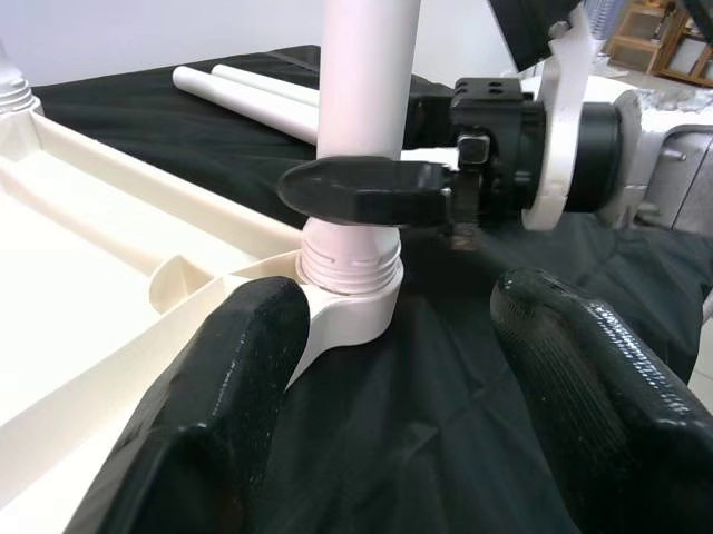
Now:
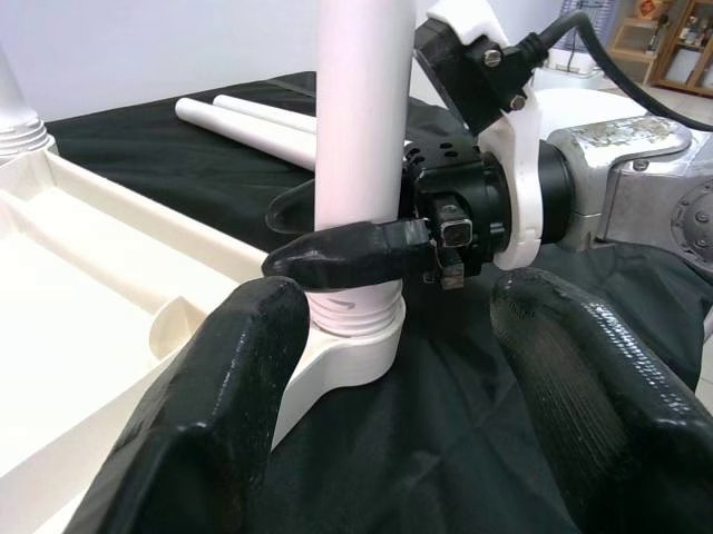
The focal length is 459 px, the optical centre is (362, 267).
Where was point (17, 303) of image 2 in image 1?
out of view
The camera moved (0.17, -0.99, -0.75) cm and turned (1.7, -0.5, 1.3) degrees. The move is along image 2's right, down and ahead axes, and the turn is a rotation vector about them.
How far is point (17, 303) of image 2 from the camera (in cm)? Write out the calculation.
Same point in image 1: out of view, so can't triangulate
Depth by eye ≈ 25.2 cm
